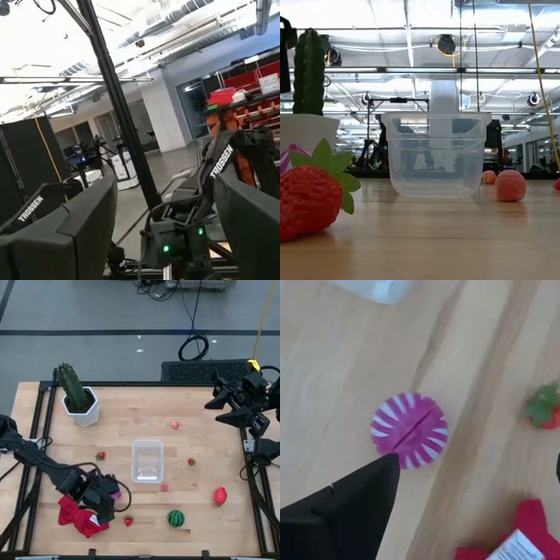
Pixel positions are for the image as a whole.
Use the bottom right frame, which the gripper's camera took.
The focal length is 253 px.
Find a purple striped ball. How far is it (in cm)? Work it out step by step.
Position in the image: (408, 430)
Edges: (378, 408), (442, 450)
Apparent size = √((442 − 378)² + (450 − 408)²) = 77 px
Real size ≈ 5.4 cm
Depth = focal length × real size / apparent size = 253 × 5.4 / 77 = 17.7 cm
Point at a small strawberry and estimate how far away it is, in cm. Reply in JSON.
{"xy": [548, 407], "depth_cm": 19.6}
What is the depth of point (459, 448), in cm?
21.3
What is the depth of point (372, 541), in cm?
8.1
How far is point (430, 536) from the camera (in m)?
0.208
